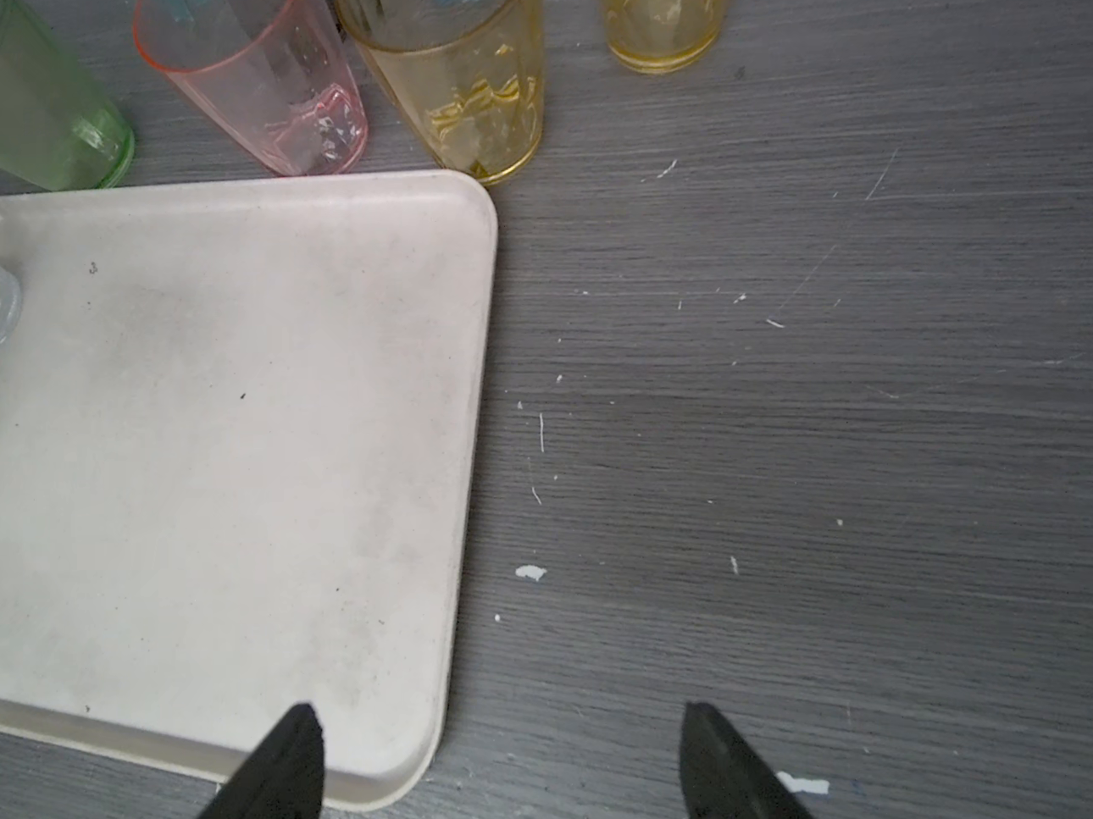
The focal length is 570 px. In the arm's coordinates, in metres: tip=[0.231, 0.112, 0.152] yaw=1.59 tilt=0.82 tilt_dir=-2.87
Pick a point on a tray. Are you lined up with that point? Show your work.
Tray: at (191, 554)
Spot straight below the gripper: (609, 662)
Offset right in the image ~ -0.197 m
Offset up in the image ~ 0.041 m
Image right, in the arm's axes = (cos(yaw), sin(yaw)) = (cos(1.59), sin(1.59)) = (-0.019, 1.000)
Image up, in the arm's axes = (-sin(yaw), cos(yaw)) = (-1.000, -0.019)
Move = offset right * image right + offset up * image up = -0.197 * (-0.019, 1.000) + 0.041 * (-1.000, -0.019) = (-0.037, -0.198) m
Goal = tip + move = (0.231, 0.112) + (-0.037, -0.198) = (0.194, -0.086) m
Length of the move = sqrt((-0.037)**2 + (-0.198)**2) = 0.201 m
Lined up (within 0.02 m)? 0.201 >= 0.02, so no
